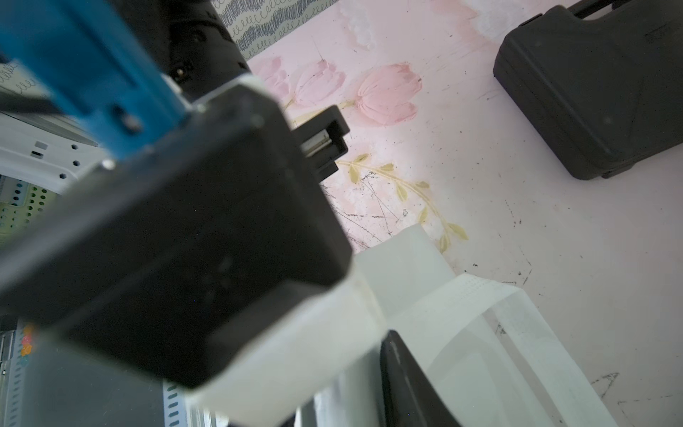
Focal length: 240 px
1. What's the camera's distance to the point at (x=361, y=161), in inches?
approx. 14.9 inches
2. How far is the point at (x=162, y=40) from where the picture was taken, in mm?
approx. 95 millimetres
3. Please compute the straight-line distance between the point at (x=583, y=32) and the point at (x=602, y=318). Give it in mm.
approx. 290 millimetres
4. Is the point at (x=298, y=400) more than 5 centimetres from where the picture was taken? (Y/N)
N
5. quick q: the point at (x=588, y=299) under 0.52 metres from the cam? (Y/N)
Y
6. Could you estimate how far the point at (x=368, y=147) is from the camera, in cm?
approx. 38.1 centimetres
